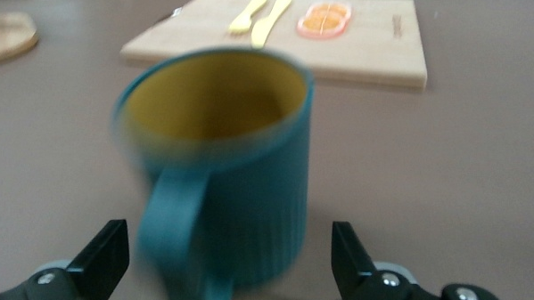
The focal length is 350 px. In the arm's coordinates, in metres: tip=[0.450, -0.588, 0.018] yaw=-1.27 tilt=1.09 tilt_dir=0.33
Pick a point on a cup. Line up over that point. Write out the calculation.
Cup: at (214, 122)
Spot straight below the gripper: (235, 274)
Gap right in the image ≈ -0.009 m
Gap up in the image ≈ 0.055 m
Image right, in the arm's axes = (cos(yaw), sin(yaw)) = (cos(-1.27), sin(-1.27)) = (0.296, -0.955)
Image up, in the arm's axes = (-sin(yaw), cos(yaw)) = (0.955, 0.296)
Move = gap right × image right + gap up × image up = -0.009 × (0.296, -0.955) + 0.055 × (0.955, 0.296) = (0.050, 0.025) m
New position = tip + move = (0.450, -0.588) + (0.050, 0.025) = (0.500, -0.563) m
Length of the move = √(0.050² + 0.025²) = 0.056 m
Lined up already (within 0.02 m)? 0.056 ≥ 0.02, so no
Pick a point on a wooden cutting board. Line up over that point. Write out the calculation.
Wooden cutting board: at (378, 51)
Spot straight below the gripper: (235, 274)
Gap right in the image ≈ 0.142 m
Gap up in the image ≈ 0.227 m
Image right, in the arm's axes = (cos(yaw), sin(yaw)) = (cos(-1.27), sin(-1.27)) = (0.296, -0.955)
Image up, in the arm's axes = (-sin(yaw), cos(yaw)) = (0.955, 0.296)
Move = gap right × image right + gap up × image up = 0.142 × (0.296, -0.955) + 0.227 × (0.955, 0.296) = (0.259, -0.068) m
New position = tip + move = (0.450, -0.588) + (0.259, -0.068) = (0.709, -0.656) m
Length of the move = √(0.259² + (-0.068)²) = 0.268 m
Lined up already (within 0.02 m)? 0.268 ≥ 0.02, so no
